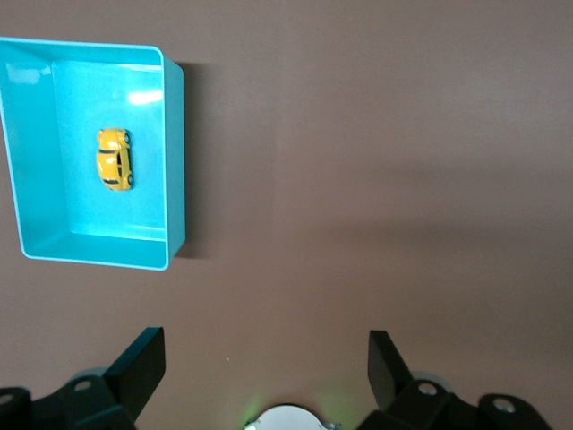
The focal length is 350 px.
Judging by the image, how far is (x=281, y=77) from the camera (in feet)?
1.793

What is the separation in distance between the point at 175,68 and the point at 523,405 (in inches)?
21.83

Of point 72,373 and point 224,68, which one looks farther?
point 72,373

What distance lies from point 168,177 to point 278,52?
0.257m

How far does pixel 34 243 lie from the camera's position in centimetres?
56.1

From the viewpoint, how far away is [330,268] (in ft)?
2.052

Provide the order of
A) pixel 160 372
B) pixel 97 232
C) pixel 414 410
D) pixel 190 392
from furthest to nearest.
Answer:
pixel 190 392
pixel 97 232
pixel 160 372
pixel 414 410

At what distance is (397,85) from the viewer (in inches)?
21.23

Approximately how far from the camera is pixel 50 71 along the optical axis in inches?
22.19

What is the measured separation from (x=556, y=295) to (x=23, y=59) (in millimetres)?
956

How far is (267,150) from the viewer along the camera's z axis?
0.578 m

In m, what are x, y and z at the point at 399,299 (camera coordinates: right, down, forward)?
(0.202, 0.148, 0.633)

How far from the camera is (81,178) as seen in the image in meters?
0.613

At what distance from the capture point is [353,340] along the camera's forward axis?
26.03 inches

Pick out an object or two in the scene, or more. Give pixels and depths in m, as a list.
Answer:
- car (115,160): 0.565 m
- bin (176,161): 0.552 m

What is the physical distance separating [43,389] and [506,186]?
99.5 cm

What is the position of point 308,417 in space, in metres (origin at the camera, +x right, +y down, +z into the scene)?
(0.039, 0.402, 0.696)
